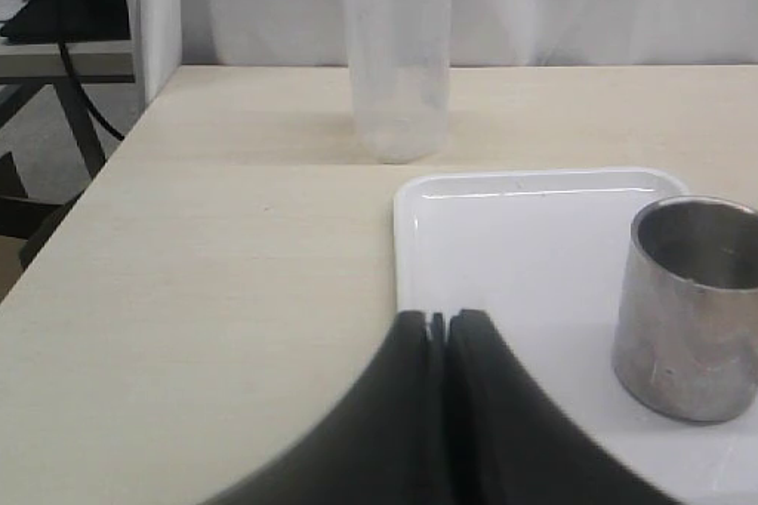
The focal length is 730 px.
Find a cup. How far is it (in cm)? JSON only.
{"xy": [706, 307], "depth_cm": 31.3}
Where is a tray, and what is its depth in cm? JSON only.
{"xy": [514, 252], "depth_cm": 44.7}
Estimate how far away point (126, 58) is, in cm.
70.8
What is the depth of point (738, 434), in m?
0.34
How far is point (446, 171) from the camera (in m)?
0.52
